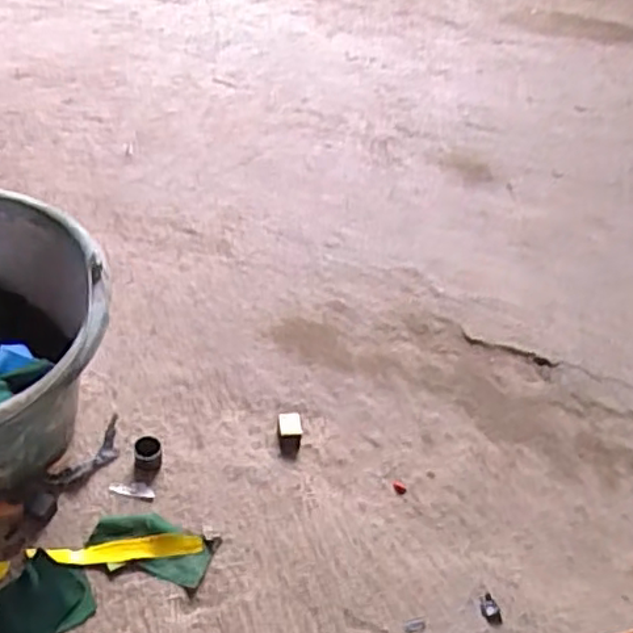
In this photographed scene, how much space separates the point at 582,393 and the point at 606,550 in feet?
0.59

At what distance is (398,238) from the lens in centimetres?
94.1

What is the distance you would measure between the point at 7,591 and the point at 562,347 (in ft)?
1.97

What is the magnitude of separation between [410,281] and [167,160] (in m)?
0.35

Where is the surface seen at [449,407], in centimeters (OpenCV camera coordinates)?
(12.9, 9.4, 76.3)

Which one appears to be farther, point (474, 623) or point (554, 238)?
point (554, 238)

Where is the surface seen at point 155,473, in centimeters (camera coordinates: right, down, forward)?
(-14.2, 13.8, 64.9)

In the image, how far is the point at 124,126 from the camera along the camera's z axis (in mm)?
1037

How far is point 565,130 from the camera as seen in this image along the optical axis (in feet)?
3.87

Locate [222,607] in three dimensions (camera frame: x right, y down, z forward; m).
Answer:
(-0.074, 0.230, 0.572)

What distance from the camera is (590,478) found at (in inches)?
28.32

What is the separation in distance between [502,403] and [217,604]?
355 mm

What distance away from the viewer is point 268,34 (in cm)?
127.7

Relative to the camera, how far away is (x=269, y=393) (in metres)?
0.74

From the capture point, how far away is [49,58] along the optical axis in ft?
3.69

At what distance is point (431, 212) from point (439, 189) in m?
0.06

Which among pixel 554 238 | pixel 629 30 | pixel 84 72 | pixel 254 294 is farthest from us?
pixel 629 30

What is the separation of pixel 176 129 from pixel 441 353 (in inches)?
19.05

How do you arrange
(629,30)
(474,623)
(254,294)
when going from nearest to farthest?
(474,623) → (254,294) → (629,30)

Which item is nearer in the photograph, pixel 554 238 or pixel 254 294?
pixel 254 294

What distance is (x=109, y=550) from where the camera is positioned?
0.59m

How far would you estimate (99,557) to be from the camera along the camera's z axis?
22.99 inches
